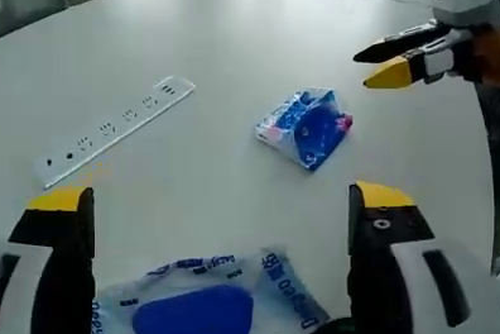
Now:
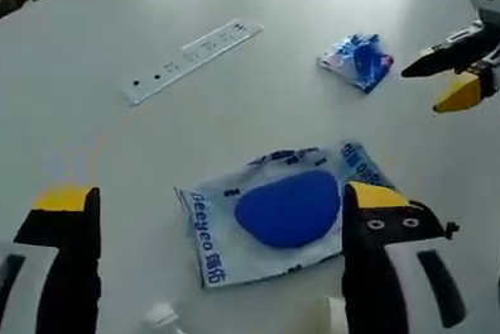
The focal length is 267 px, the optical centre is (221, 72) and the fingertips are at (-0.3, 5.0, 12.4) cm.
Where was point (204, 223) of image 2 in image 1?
[98, 330]
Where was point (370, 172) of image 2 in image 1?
[294, 291]
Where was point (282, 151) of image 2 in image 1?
[188, 259]
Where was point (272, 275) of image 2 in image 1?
out of view
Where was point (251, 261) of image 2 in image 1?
out of view
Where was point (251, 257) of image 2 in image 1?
out of view
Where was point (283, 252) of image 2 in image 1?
out of view
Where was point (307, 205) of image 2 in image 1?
[212, 324]
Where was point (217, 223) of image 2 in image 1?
[114, 330]
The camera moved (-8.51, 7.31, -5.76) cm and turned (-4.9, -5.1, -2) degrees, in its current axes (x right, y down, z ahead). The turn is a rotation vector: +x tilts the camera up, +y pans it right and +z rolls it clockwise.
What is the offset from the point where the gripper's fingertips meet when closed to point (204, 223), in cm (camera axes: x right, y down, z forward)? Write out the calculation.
Same point in image 1: (98, 330)
Lens distortion: too large to triangulate
Depth by eye ≈ 21.1 cm
Right of the camera ≈ -1.6 cm
Down from the camera ≈ 13.5 cm
From the fingertips = (right, down, depth) - fingertips = (-1.6, 13.5, 21.1) - (-0.3, 5.0, 12.4) = (-1.3, 8.5, 8.7) cm
Between the fingers? no
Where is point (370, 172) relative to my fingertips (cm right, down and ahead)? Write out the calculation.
Same point in image 1: (294, 291)
Lens distortion: too large to triangulate
Depth by eye ≈ 23.8 cm
Right of the camera ≈ 15.9 cm
Down from the camera ≈ 10.7 cm
From the fingertips = (right, down, depth) - fingertips = (15.9, 10.7, 23.8) - (-0.3, 5.0, 12.4) = (16.2, 5.7, 11.4) cm
Between the fingers? no
